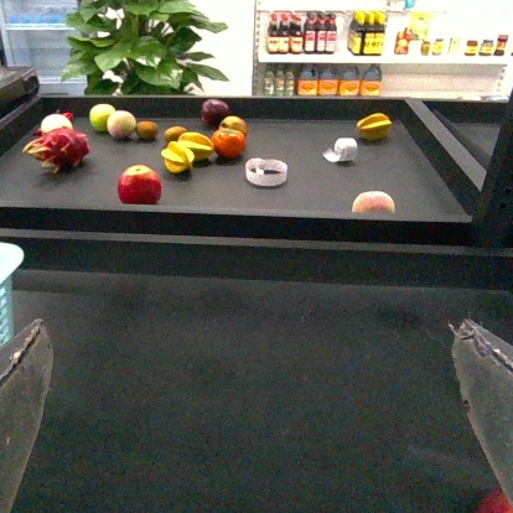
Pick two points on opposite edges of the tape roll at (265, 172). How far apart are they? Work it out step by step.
Physical size ≈ 9.6 cm
Endpoints: (245, 172), (286, 172)
Size in pixels = 286 − 245 = 41 px
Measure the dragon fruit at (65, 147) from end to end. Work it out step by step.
Physical size ≈ 13.0 cm
Endpoints: (35, 158), (85, 140)
Size in pixels = √((85 − 35)² + (158 − 140)²) = 53 px
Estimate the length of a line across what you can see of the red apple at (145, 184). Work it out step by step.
Physical size ≈ 9.1 cm
Endpoints: (118, 184), (161, 184)
Size in pixels = 161 − 118 = 43 px
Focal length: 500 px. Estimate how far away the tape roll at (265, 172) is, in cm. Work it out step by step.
Depth = focal length × physical size / size in pixels = 500 × 9.6 / 41 = 117.1 cm
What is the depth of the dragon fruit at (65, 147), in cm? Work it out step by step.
Depth = focal length × physical size / size in pixels = 500 × 13.0 / 53 = 122.6 cm
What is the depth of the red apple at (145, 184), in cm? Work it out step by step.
Depth = focal length × physical size / size in pixels = 500 × 9.1 / 43 = 105.8 cm
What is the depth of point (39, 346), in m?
0.091
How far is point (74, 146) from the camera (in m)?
1.224
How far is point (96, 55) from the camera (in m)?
2.299
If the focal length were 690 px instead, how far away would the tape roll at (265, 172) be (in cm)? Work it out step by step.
Depth = focal length × physical size / size in pixels = 690 × 9.6 / 41 = 161.6 cm
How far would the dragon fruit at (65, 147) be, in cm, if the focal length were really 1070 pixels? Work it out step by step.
Depth = focal length × physical size / size in pixels = 1070 × 13.0 / 53 = 262.5 cm
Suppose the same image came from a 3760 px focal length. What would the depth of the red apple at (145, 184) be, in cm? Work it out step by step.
Depth = focal length × physical size / size in pixels = 3760 × 9.1 / 43 = 795.7 cm
